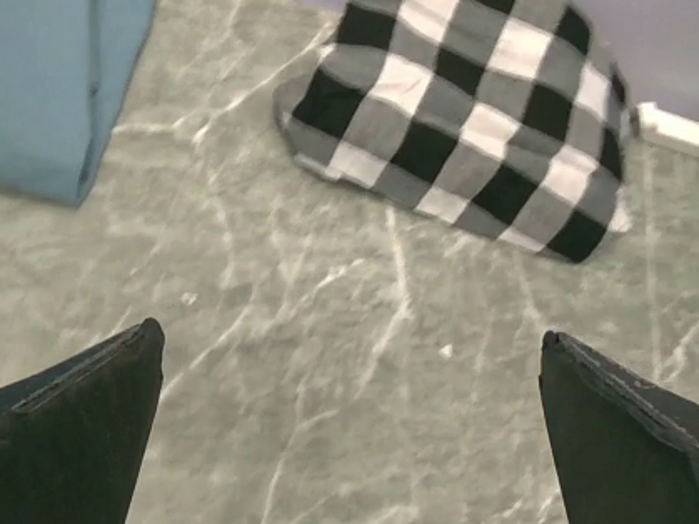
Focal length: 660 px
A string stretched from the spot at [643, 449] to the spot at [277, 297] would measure 33.9 centimeters.
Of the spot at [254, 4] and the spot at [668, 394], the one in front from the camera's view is the spot at [668, 394].
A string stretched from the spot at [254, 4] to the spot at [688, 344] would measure 46.1 centimeters.
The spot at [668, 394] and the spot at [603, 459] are 1.5 centimeters apart.
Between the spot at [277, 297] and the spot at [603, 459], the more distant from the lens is the spot at [277, 297].
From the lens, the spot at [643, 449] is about 9.0 centimeters away.
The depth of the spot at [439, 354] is 44.8 centimeters.
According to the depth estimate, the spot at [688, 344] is 55.3 centimeters from the camera.
